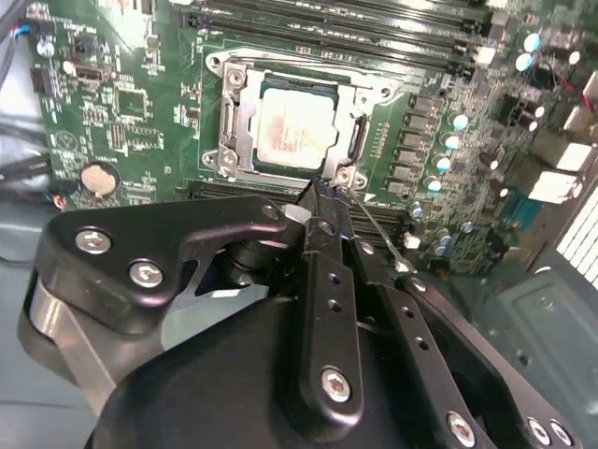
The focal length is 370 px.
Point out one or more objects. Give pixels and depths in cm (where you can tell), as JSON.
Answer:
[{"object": "cpu cover", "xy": [234, 132], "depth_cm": 21.1}, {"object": "green motherboard", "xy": [121, 113], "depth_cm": 21.0}, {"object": "thin wire locking lever", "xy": [387, 240]}]

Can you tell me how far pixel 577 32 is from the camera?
0.19 metres

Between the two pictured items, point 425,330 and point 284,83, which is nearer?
point 425,330

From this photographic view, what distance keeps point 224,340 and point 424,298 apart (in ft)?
0.22

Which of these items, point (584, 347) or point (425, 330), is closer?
point (425, 330)

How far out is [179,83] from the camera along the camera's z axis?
0.20 metres

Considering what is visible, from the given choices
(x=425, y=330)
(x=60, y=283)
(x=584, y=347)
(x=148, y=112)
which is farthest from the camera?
(x=148, y=112)

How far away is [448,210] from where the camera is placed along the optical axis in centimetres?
24.7

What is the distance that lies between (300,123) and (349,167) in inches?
1.61

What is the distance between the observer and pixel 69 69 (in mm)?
185

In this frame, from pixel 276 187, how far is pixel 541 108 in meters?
0.16

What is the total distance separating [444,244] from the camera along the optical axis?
0.834ft

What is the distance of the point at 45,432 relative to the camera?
17.7 centimetres

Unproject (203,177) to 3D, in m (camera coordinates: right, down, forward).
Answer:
(-0.059, -0.028, 0.232)

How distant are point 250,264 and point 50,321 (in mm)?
51

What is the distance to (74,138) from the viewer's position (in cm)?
21.7

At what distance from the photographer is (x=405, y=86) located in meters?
0.20

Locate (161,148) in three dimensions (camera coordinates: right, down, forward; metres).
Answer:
(-0.081, -0.045, 0.221)
